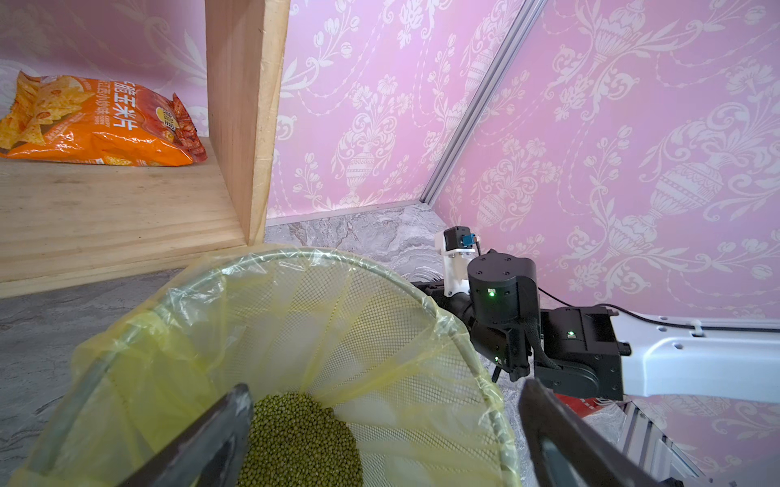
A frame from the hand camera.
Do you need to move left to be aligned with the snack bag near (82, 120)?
yes
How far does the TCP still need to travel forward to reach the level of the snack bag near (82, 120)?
20cm along the approach axis.
